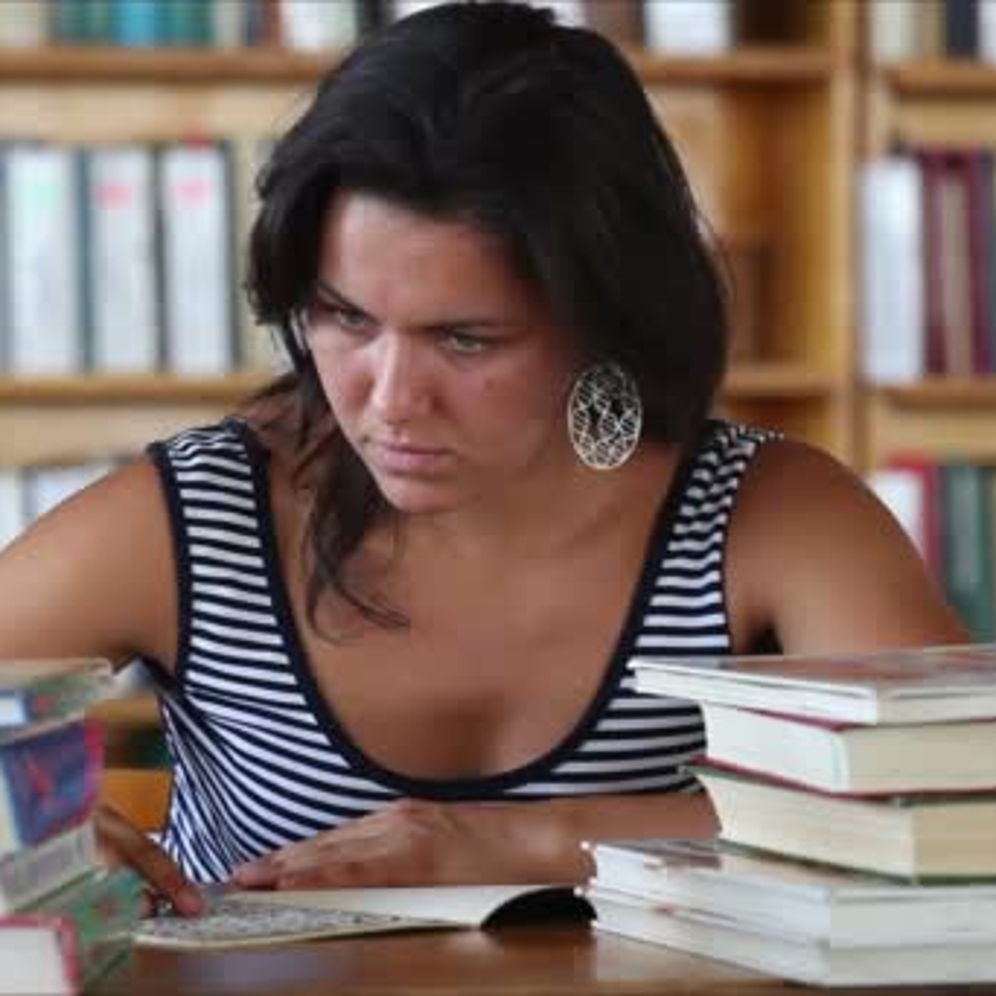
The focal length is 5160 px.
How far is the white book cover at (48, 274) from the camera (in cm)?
630.7
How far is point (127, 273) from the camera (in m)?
6.31
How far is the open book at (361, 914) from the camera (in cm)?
252.3
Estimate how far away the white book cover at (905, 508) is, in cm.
656.6
